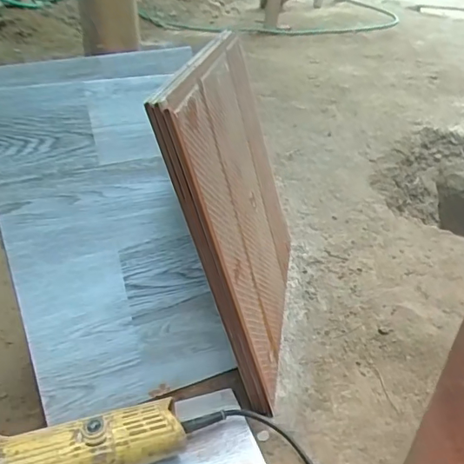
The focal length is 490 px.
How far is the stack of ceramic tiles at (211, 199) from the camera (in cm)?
66.3
